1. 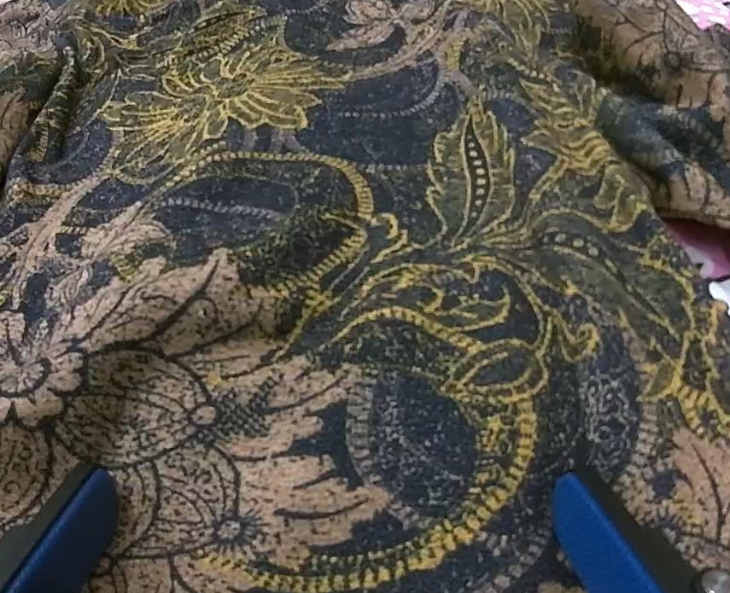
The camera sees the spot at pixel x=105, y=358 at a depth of 12 centimetres.
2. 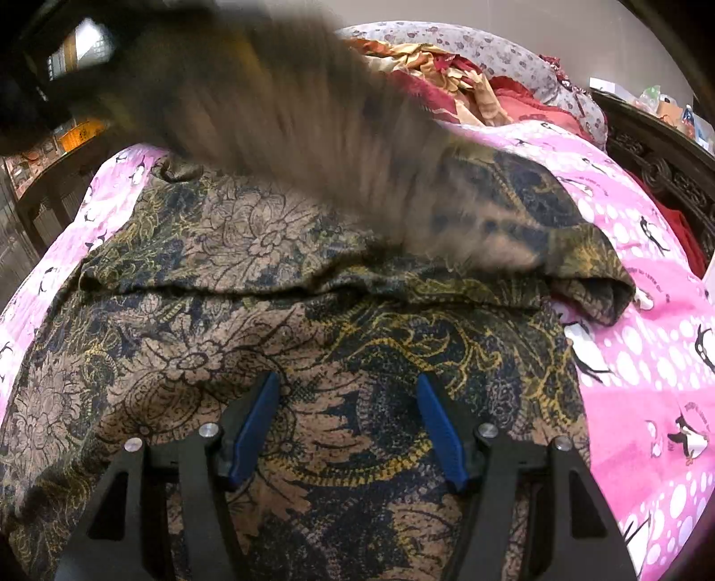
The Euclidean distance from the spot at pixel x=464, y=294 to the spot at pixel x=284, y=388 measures 10 centimetres.
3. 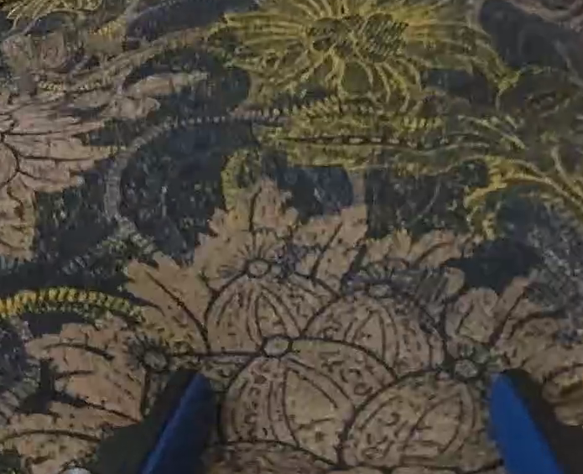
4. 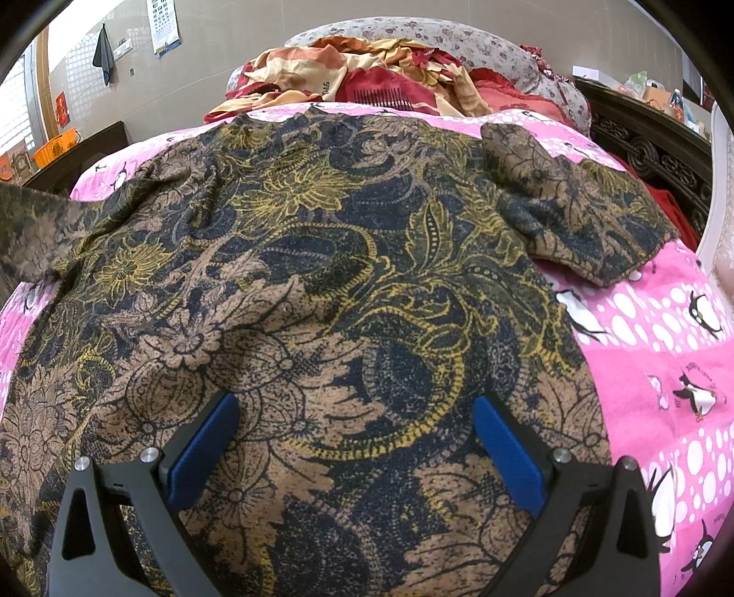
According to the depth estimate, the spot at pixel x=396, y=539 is 8 centimetres from the camera.
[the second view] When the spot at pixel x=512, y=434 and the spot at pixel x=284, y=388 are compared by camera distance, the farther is the spot at pixel x=284, y=388.
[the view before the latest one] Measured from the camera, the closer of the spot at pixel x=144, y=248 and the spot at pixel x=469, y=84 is the spot at pixel x=144, y=248.
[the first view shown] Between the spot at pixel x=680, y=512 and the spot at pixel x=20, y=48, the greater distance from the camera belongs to the spot at pixel x=20, y=48.
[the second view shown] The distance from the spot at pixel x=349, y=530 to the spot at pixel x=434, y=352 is 9 centimetres.
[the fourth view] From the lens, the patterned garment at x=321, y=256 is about 15 centimetres away.
